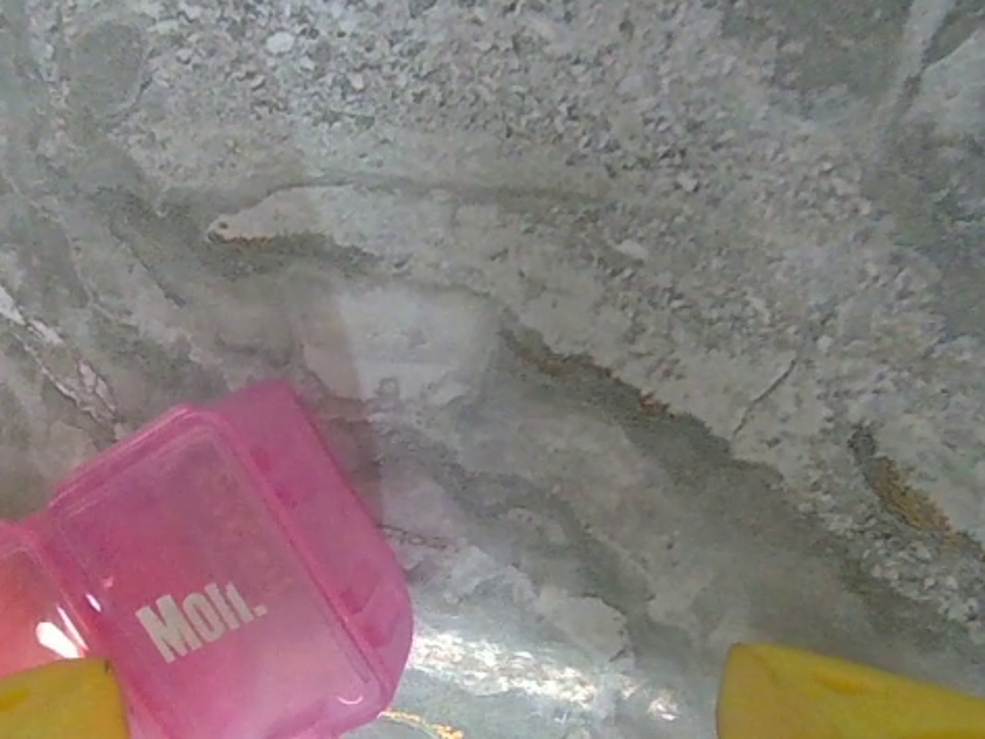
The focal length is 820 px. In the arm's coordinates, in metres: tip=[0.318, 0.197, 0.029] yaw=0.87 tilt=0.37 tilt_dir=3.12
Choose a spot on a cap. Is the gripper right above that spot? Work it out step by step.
Cap: pixel (211, 556)
Spot straight below the gripper: (434, 657)
Offset right in the image ≈ -0.022 m
Offset up in the image ≈ 0.017 m
Image right, in the arm's axes = (cos(yaw), sin(yaw)) = (cos(0.87), sin(0.87)) = (0.645, 0.764)
Image up, in the arm's axes = (-sin(yaw), cos(yaw)) = (-0.764, 0.645)
Move = offset right * image right + offset up * image up = -0.022 * (0.645, 0.764) + 0.017 * (-0.764, 0.645) = (-0.027, -0.006) m
Goal = tip + move = (0.318, 0.197) + (-0.027, -0.006) = (0.291, 0.191) m
Distance to move = sqrt((-0.027)^2 + (-0.006)^2) = 0.028 m
Lined up (within 0.02 m)? 0.028 >= 0.02, so no
